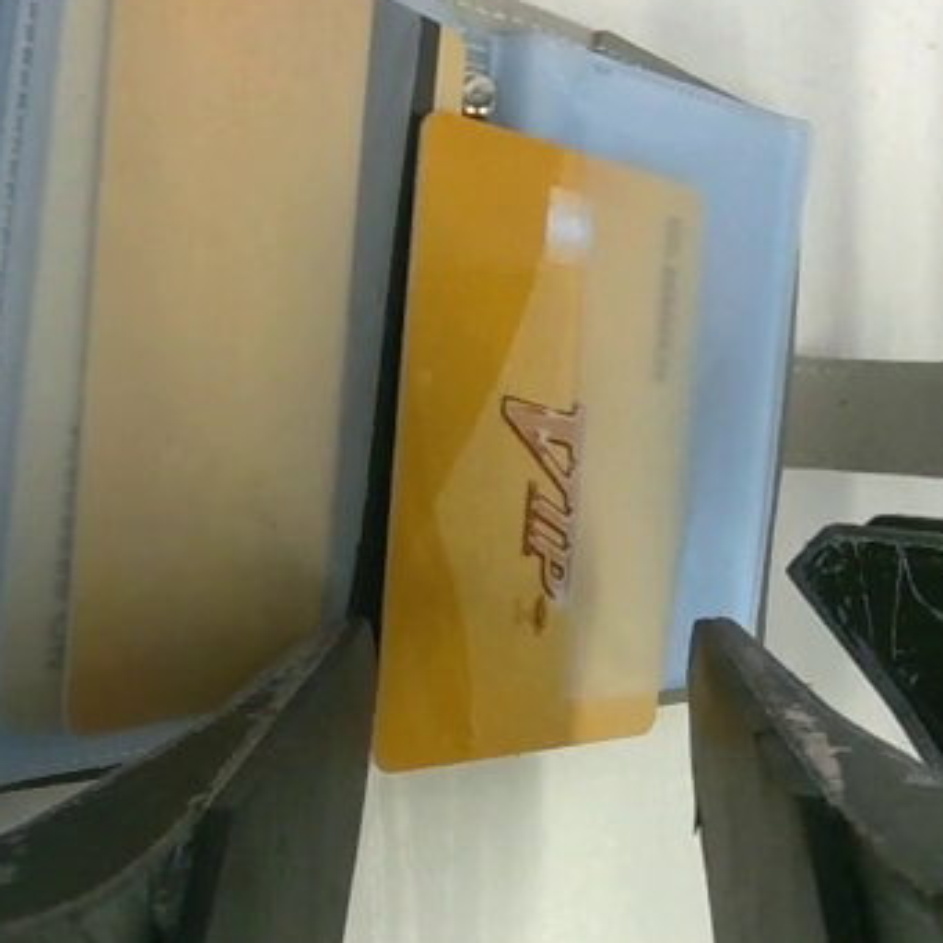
Prompt: wondering how long the gold credit card located at (557, 236) is
[A] 0.047 metres [B] 0.152 metres [C] 0.271 metres [D] 0.085 metres
Response: D

Prompt: Guess how far the gold credit card located at (557, 236) is from the lens.
[A] 0.312 metres [B] 0.088 metres [C] 0.586 metres [D] 0.166 metres
Response: D

